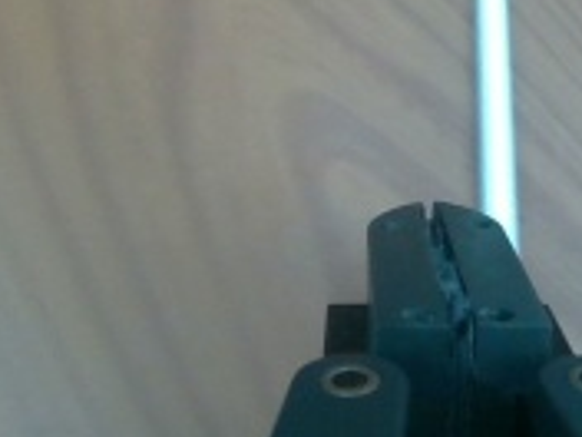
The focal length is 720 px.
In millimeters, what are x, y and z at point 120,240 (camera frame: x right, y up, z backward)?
(-31, -4, -138)

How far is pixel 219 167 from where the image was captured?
0.452 ft

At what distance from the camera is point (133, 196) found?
0.140 m

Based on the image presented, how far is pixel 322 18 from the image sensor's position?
0.141m

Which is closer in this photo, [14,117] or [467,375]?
[467,375]

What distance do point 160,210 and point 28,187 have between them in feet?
0.090

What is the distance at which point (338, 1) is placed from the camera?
14.1 cm

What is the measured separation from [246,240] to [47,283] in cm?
3.8

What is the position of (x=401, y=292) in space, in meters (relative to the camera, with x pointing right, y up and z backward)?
(0.013, -0.008, -0.081)

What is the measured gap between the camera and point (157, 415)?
5.09 inches

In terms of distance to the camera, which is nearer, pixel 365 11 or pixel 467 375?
pixel 467 375

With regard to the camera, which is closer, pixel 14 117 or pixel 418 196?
pixel 418 196

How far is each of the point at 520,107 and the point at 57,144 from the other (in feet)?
0.292

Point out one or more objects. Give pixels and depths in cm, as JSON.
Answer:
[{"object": "chopstick", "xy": [487, 41], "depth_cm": 13.3}]

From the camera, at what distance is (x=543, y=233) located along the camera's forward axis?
0.403 feet

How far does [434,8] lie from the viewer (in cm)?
13.7

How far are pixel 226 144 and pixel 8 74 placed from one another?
0.160ft

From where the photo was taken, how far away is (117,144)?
0.143m
